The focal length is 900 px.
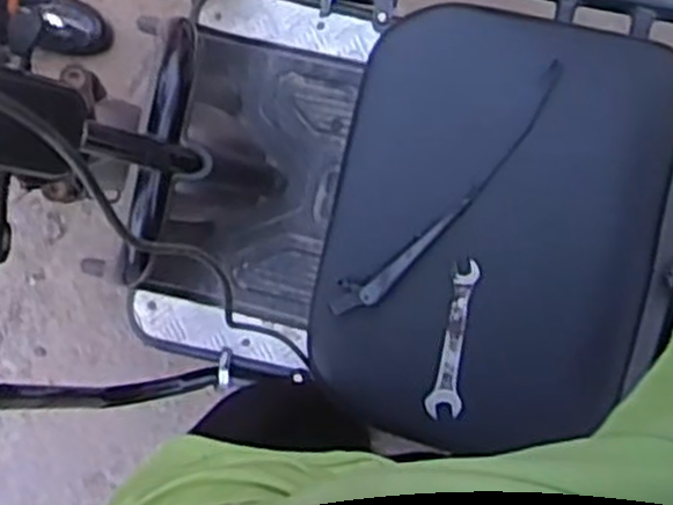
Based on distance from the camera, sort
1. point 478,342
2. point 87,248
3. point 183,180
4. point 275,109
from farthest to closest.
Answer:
point 87,248
point 275,109
point 183,180
point 478,342

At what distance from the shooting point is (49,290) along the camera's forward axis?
1695mm

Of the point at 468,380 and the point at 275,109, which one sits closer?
the point at 468,380

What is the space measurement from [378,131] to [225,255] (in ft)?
1.702

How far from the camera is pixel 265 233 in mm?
1407

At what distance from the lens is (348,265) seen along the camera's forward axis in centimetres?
95.9

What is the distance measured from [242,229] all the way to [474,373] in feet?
1.844

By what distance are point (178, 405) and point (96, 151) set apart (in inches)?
29.49

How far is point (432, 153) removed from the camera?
937 mm

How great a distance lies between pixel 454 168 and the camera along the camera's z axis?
936 millimetres

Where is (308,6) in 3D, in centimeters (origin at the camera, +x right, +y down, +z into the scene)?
(-4.2, -37.7, 138.4)

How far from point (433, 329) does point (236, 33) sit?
0.673 m

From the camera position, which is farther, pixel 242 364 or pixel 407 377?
pixel 242 364

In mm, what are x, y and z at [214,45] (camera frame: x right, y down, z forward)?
(-169, -288, 1262)

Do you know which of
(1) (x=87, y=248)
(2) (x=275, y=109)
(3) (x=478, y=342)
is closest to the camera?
(3) (x=478, y=342)

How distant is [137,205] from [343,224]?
257 millimetres

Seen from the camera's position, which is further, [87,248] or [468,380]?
[87,248]

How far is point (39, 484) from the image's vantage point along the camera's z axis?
5.690 ft

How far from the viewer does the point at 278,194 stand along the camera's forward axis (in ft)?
4.568

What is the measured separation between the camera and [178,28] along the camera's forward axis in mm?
1095

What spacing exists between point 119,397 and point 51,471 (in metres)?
0.436

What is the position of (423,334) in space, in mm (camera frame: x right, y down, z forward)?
(92, 87, 956)

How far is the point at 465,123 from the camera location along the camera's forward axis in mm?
929
